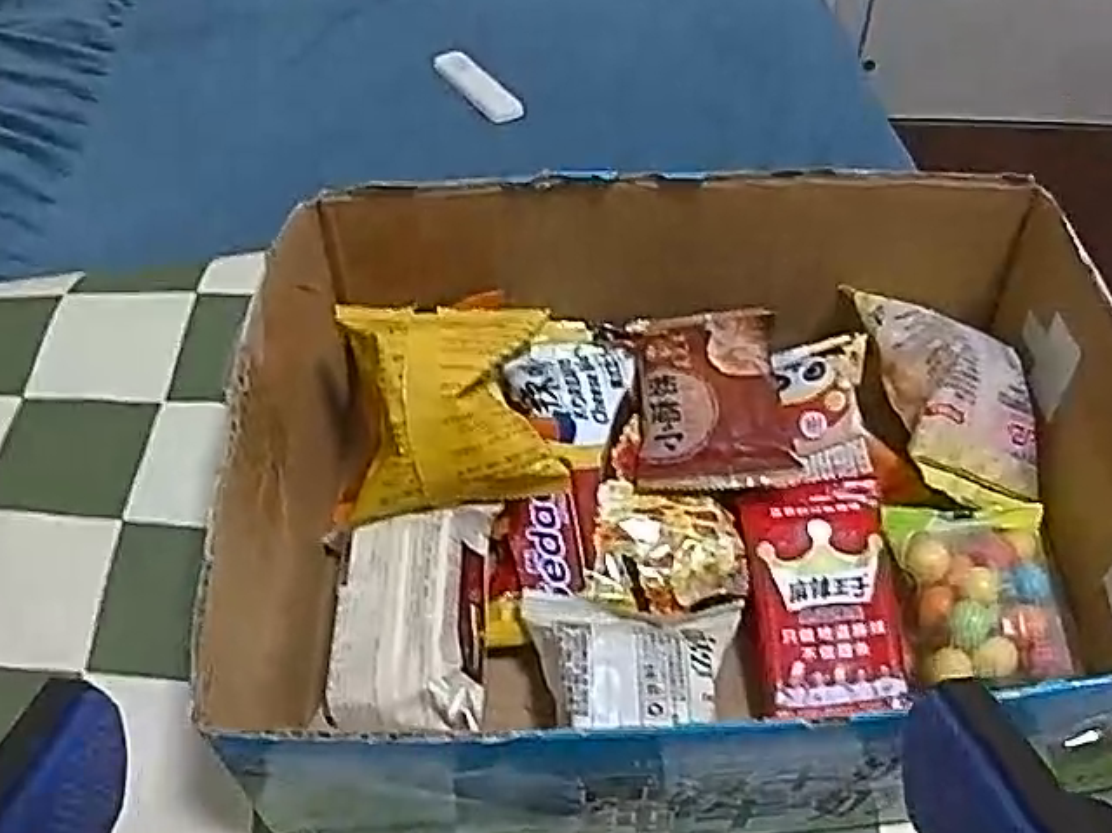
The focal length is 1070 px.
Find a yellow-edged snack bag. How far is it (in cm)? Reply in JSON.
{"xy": [448, 435], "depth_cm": 40.1}
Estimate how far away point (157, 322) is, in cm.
54.5
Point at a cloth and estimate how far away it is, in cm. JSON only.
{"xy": [167, 98], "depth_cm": 132.7}
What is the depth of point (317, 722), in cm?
39.2
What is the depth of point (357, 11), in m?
1.463
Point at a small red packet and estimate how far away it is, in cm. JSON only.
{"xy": [825, 632], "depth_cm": 39.3}
